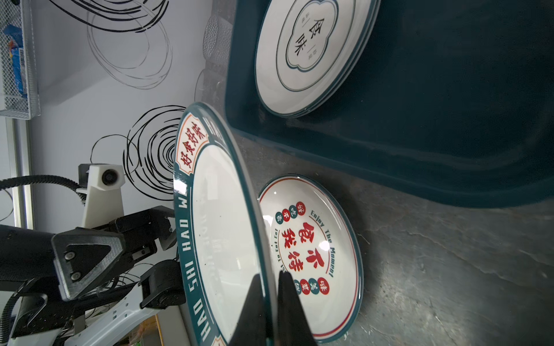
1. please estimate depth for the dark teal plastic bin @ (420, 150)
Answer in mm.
172 millimetres
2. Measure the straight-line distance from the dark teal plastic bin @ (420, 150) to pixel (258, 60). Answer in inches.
10.0 inches
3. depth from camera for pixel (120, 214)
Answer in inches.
11.1 inches
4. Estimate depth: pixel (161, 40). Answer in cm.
57.0 centimetres
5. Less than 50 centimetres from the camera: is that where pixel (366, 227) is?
yes
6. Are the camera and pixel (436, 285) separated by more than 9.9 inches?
no
